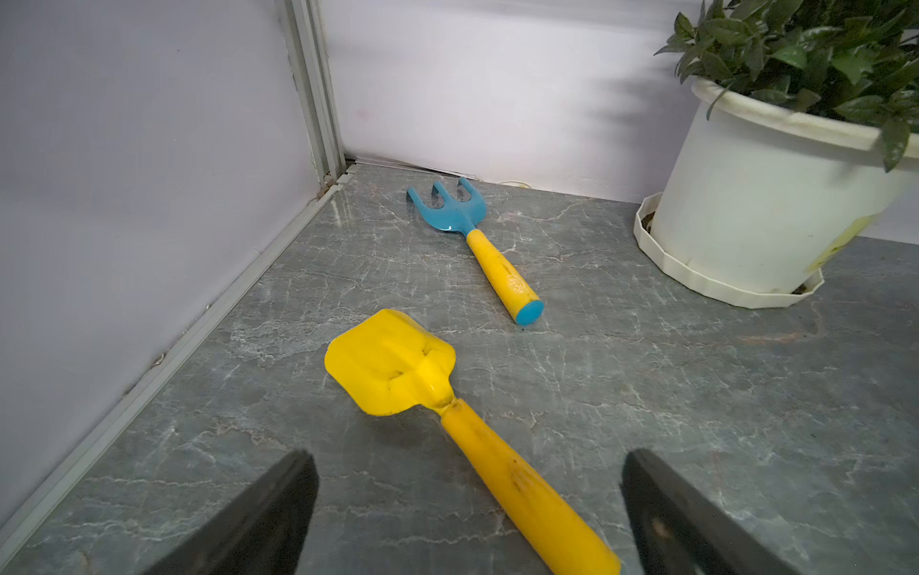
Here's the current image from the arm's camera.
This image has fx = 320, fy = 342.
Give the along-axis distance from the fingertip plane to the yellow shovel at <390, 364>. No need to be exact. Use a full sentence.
The approach depth from the fingertips to the yellow shovel at <390, 364> is about 9cm.
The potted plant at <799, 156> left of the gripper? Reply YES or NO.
NO.
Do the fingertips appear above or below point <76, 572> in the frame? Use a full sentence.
The fingertips appear above point <76, 572> in the frame.
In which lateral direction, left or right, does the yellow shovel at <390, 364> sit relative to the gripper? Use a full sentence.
Aligning the TCP with the yellow shovel at <390, 364> requires a shift to the left.
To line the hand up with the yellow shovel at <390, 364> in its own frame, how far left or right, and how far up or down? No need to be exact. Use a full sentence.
To line the gripper up with the yellow shovel at <390, 364> in its own frame, it should move 4cm to the left and 4cm down.
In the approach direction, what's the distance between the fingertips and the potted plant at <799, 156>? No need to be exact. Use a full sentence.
To be level with the potted plant at <799, 156>, the gripper must still advance 16cm.
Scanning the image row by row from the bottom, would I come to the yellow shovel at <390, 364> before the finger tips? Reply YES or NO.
NO.
